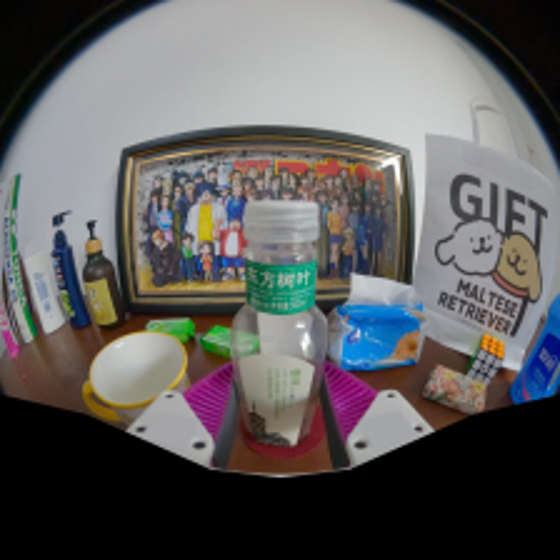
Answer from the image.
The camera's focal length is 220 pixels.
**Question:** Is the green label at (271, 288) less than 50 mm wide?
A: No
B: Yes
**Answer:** B: Yes

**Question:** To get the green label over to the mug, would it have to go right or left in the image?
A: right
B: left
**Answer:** B: left

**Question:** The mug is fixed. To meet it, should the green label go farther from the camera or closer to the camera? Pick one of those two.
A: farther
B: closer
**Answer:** A: farther

